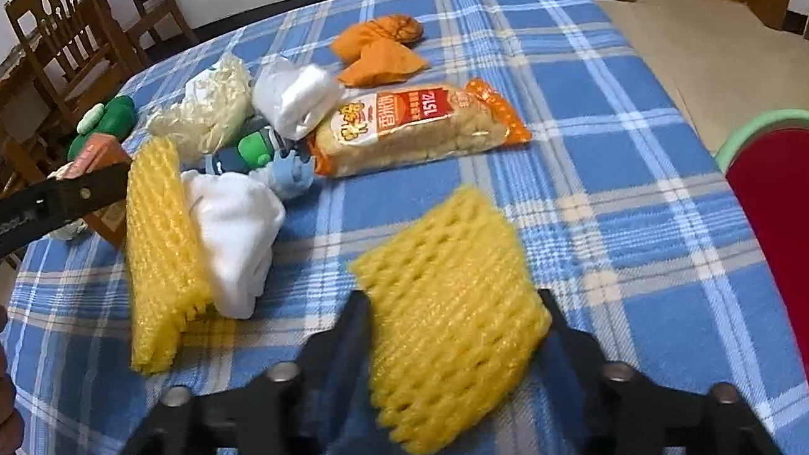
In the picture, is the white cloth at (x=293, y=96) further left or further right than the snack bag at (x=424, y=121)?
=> Left.
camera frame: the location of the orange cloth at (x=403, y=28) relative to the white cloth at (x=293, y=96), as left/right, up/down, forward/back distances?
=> Right by 1.6 inches, up by 2.7 inches and forward by 3.0 inches.
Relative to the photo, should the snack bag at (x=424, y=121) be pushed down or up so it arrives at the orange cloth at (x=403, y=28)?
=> Up.
